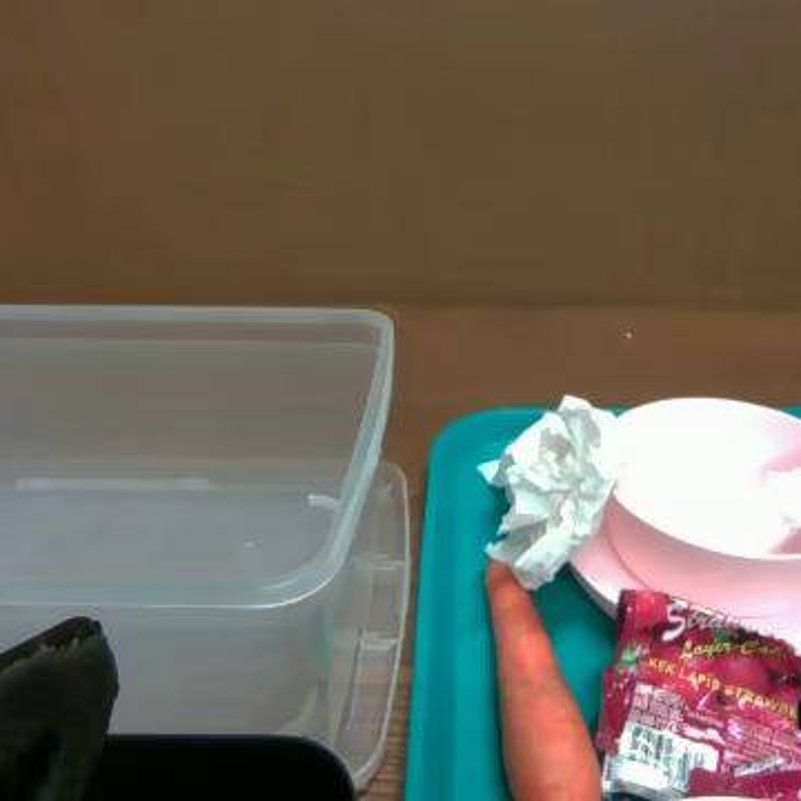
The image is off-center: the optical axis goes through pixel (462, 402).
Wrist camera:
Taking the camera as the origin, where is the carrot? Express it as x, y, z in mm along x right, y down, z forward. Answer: 28, 111, 225
